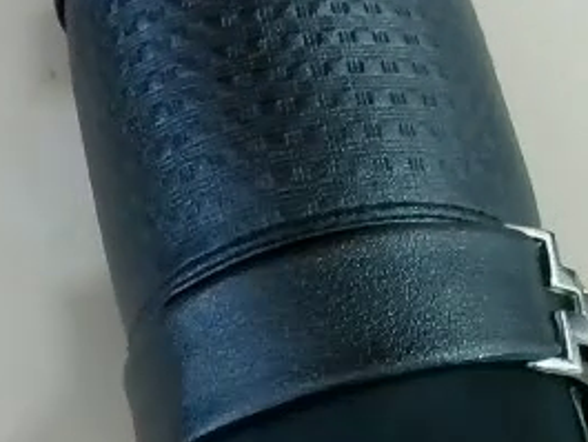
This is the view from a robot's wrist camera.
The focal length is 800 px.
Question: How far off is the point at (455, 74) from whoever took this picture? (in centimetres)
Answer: 12.9 centimetres

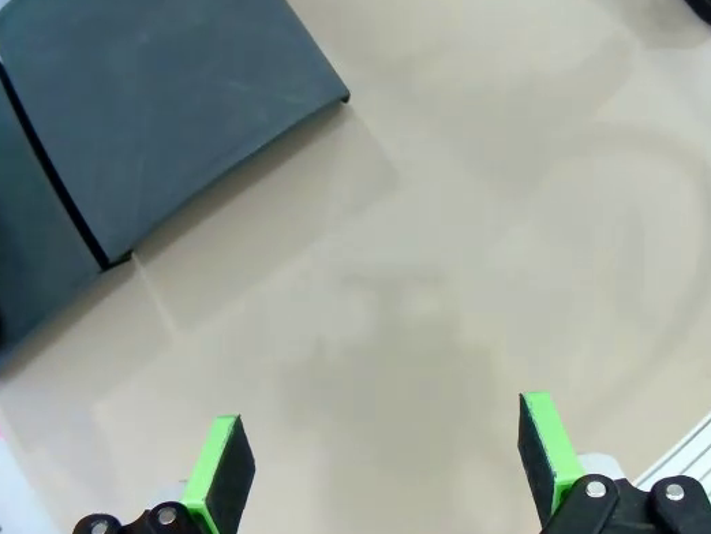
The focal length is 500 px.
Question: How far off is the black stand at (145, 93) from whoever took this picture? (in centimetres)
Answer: 32.6 centimetres

